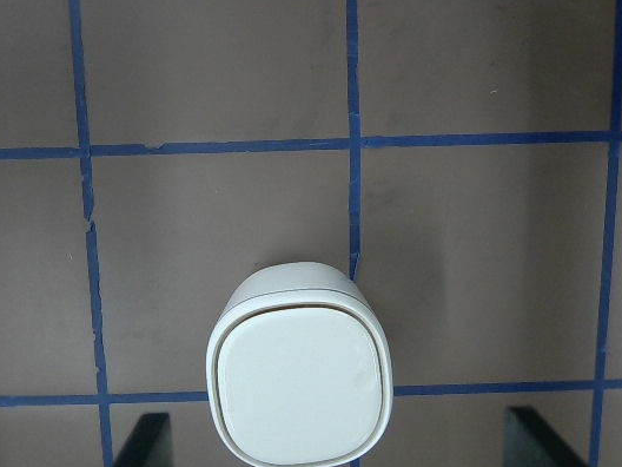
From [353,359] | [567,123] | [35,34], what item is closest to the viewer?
[353,359]

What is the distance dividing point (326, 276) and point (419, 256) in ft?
0.38

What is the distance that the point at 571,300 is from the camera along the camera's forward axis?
20.87 inches

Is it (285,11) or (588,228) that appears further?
(588,228)

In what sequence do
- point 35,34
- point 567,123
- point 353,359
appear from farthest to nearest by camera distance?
1. point 567,123
2. point 35,34
3. point 353,359

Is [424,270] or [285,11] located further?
[424,270]

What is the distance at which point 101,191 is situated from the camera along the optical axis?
495 mm

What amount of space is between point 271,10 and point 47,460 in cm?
48.4

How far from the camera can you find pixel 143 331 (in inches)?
20.55

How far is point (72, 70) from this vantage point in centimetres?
47.3

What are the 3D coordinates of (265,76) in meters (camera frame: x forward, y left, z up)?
(0.481, 0.040, 0.139)

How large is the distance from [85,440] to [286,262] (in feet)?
0.89

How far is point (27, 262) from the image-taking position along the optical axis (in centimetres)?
50.4

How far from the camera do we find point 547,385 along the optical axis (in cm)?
54.5

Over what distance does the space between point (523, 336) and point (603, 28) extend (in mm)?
288

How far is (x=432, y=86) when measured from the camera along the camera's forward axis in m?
0.49

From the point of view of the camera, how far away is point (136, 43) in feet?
1.55

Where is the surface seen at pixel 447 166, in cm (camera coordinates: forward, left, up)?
(50.3, -12.4, 6.1)

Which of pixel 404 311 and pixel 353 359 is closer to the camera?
pixel 353 359

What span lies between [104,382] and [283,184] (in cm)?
26.0

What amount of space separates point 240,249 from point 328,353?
0.535 feet

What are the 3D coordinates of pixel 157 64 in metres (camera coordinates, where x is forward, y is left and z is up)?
(0.476, 0.135, 0.149)

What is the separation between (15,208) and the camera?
494 mm
